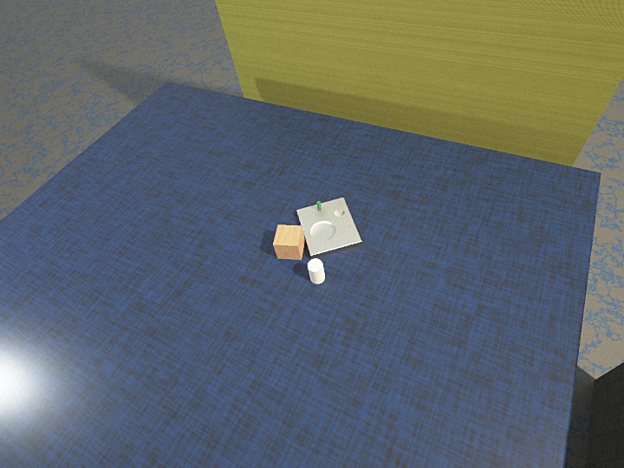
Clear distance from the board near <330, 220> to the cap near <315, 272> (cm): 1.9 centimetres
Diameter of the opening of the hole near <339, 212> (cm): 1.3 centimetres
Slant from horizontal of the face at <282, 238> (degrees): 0°
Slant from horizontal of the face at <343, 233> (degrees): 0°
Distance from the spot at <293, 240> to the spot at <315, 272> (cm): 5.1 centimetres
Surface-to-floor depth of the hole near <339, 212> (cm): 0.7 centimetres
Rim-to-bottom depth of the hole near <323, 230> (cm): 0.5 centimetres
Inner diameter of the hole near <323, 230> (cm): 3.3 centimetres
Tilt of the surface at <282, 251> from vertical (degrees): 0°
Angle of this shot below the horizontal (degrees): 52°
